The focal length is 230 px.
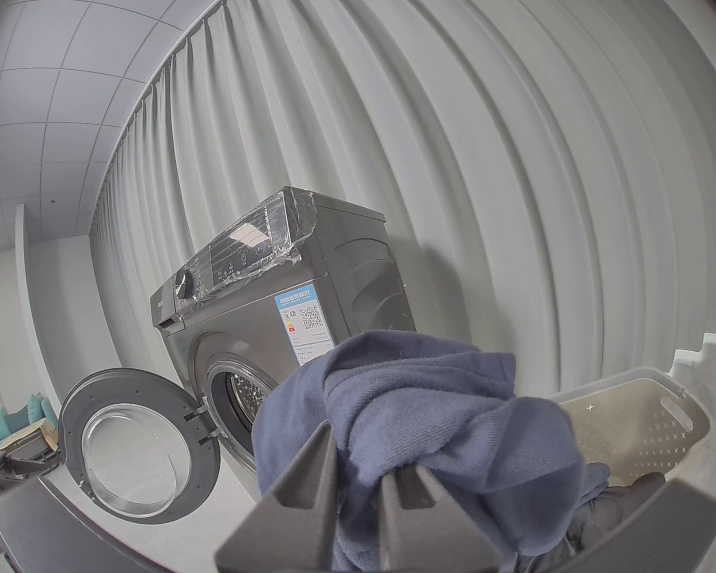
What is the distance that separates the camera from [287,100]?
78.1 centimetres

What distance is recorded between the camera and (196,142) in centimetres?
101.0

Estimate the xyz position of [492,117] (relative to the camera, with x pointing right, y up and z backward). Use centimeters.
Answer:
(41.2, 52.1, -55.6)

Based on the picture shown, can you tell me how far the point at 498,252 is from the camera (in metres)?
0.690

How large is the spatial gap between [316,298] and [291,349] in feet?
0.302

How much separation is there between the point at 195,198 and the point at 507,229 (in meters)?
1.477

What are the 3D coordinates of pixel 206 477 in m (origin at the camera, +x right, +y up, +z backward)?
(-0.413, -0.515, -0.428)

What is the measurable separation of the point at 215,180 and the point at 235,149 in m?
0.200

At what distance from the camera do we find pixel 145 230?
4.513ft

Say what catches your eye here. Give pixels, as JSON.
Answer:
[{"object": "navy garment", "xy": [432, 429]}]

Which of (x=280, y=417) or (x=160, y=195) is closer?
(x=280, y=417)

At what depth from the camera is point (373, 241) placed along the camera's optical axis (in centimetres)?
50.0

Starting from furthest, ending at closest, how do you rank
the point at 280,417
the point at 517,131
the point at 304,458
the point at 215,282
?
the point at 517,131 → the point at 215,282 → the point at 280,417 → the point at 304,458

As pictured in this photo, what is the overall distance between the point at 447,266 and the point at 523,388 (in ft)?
1.817

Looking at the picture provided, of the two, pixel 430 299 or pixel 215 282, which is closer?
pixel 215 282

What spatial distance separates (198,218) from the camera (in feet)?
3.579

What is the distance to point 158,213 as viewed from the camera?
123.4 cm

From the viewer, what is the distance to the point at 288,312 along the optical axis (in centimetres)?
29.6
